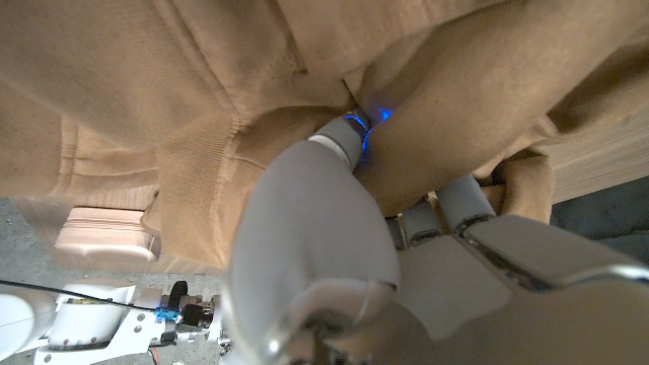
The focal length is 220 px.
The spot at <590, 171> lies at roughly two hundred seventy-four millimetres from the camera.
In the depth comparison of the spot at <562, 170> and the spot at <568, 189>, the closer one is the spot at <562, 170>.
The spot at <562, 170> and the spot at <590, 171> sit about forty-one millimetres from each other.
The spot at <559, 194> sits three hundred twenty-one millimetres from the camera.
In the real scene, the spot at <559, 194> and the spot at <144, 242> are separated by five hundred eighty-nine millimetres, point to point.
